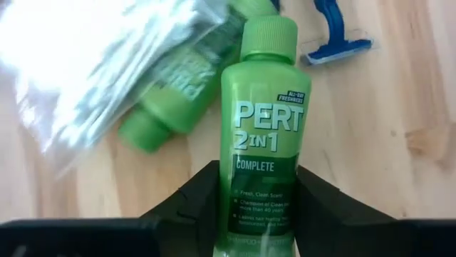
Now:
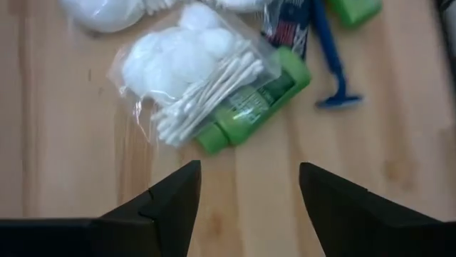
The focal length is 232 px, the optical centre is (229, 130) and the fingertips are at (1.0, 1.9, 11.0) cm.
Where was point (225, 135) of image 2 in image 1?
[158, 123]
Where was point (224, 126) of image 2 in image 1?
[151, 111]
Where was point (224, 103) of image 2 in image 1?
[147, 79]
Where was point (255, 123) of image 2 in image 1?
[198, 98]
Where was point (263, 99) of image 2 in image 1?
[204, 60]
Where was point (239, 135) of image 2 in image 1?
[178, 119]
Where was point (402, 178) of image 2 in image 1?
[435, 153]
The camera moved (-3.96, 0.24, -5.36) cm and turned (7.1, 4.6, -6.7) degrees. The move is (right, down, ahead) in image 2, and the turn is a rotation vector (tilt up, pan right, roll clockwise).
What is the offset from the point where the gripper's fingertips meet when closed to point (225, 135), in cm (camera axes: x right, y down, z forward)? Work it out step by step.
Match in image 1: (158, 123)
Lens distortion: small
With the camera's turn undone = (158, 123) rotated by (-7.1, -4.6, 6.7) degrees = (137, 142)
Shift in x = 137 - 225 = -88 px
Pixels from centre = 137 - 229 = -92 px
Depth = (focal length · move right - pixels from centre · move ahead) / shift = (232 · (-3.96) - (-92) · (-5.36)) / (-88) = (-918.72 - 493.12) / (-88) = -1411.84 / (-88) = 16.0 cm
Right of the camera = (x - centre x) · depth / focal length = (225 - 229) · 16.0 / 232 = -0.3 cm
Down from the camera = (y - centre y) · depth / focal length = (135 - 130) · 16.0 / 232 = 0.3 cm
From the fingertips = (right, down, depth) - fingertips = (-0.3, 0.3, 16.0) - (1.0, 1.9, 11.0) = (-1.3, -1.6, 5.0) cm
Between the fingers? no
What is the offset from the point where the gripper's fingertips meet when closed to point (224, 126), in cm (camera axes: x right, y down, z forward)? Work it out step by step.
Match in image 1: (151, 111)
Lens distortion: small
With the camera's turn undone = (151, 111) rotated by (-7.1, -4.6, 6.7) degrees = (131, 129)
Shift in x = 131 - 224 = -93 px
Pixels from centre = 131 - 229 = -98 px
Depth = (focal length · move right - pixels from centre · move ahead) / shift = (232 · (-3.96) - (-98) · (-5.36)) / (-93) = (-918.72 - 525.28) / (-93) = -1444 / (-93) = 15.5 cm
Right of the camera = (x - centre x) · depth / focal length = (224 - 229) · 15.5 / 232 = -0.3 cm
Down from the camera = (y - centre y) · depth / focal length = (126 - 130) · 15.5 / 232 = -0.3 cm
From the fingertips = (right, down, depth) - fingertips = (-0.3, -0.3, 15.5) - (1.0, 1.9, 11.0) = (-1.3, -2.2, 4.5) cm
Between the fingers? no
